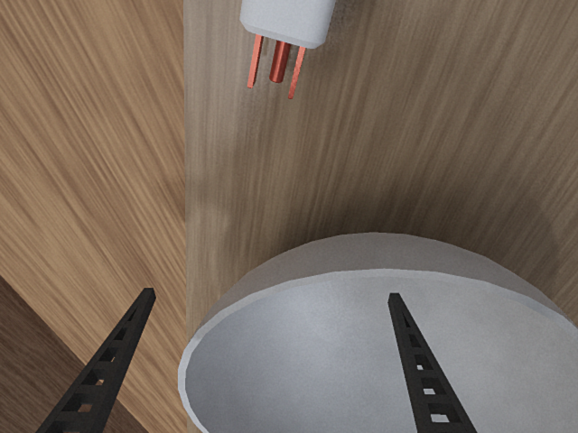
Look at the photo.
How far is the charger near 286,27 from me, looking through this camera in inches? 3.8
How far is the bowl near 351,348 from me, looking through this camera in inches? 8.4
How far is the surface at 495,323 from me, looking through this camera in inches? 6.7
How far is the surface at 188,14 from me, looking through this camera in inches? 4.9
